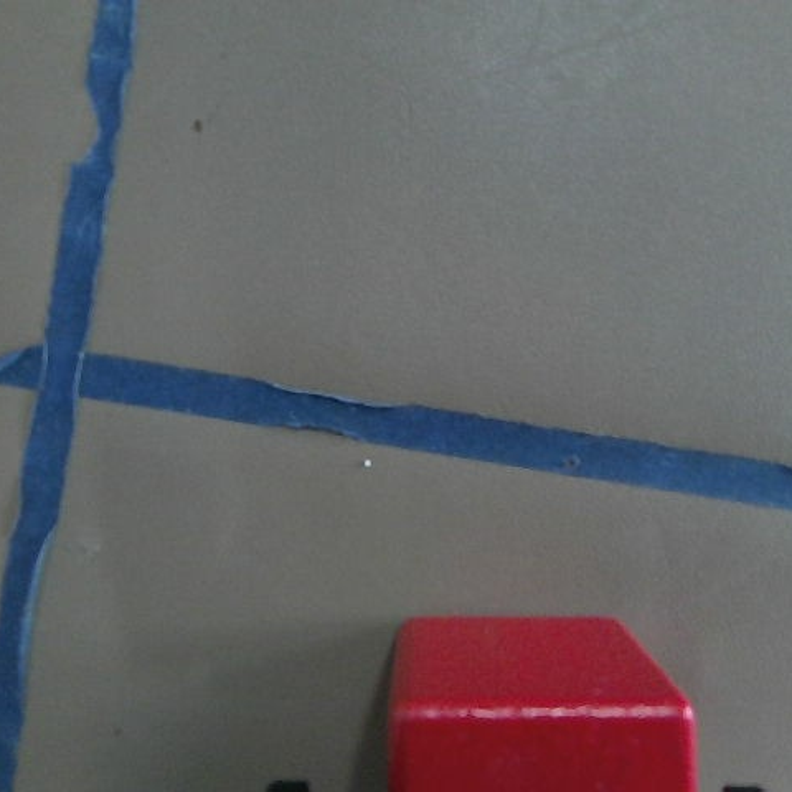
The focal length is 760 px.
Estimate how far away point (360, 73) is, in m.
0.170
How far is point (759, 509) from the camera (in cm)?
17.2
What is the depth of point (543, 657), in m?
0.142
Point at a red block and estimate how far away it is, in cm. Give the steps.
Position in the image: (504, 705)
Opposite edges: (391, 704), (688, 704)
Apparent size = 688 - 391 = 297 px
Real size ≈ 4.7 cm
Depth = focal length * real size / apparent size = 760 * 4.7 / 297 = 12.0 cm
